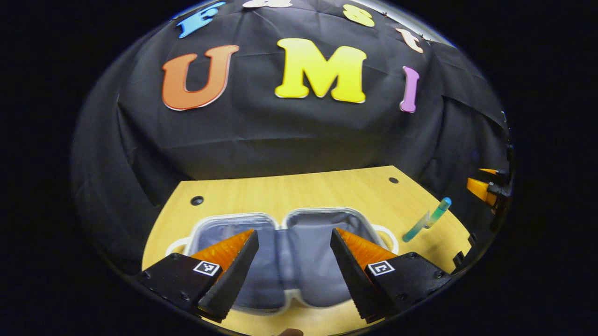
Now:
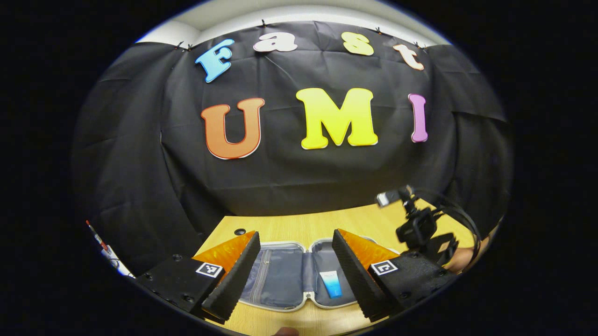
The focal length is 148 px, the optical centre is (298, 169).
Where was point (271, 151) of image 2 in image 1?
[237, 98]
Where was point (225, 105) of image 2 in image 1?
[192, 54]
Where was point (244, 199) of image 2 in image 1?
[201, 160]
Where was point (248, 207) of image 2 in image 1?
[206, 170]
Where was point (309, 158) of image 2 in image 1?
[284, 108]
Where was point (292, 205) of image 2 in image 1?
[259, 166]
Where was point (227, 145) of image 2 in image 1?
[185, 94]
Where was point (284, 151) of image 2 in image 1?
[253, 98]
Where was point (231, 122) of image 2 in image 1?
[194, 69]
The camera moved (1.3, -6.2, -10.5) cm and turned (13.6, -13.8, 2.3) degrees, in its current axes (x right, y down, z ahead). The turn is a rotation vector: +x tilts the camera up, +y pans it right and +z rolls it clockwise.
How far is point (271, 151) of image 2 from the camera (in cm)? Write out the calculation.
Match in image 1: (237, 98)
Lens distortion: too large to triangulate
Estimated depth ≈ 56.4 cm
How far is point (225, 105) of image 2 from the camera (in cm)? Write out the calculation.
Match in image 1: (192, 54)
Lens distortion: too large to triangulate
Estimated depth ≈ 50.9 cm
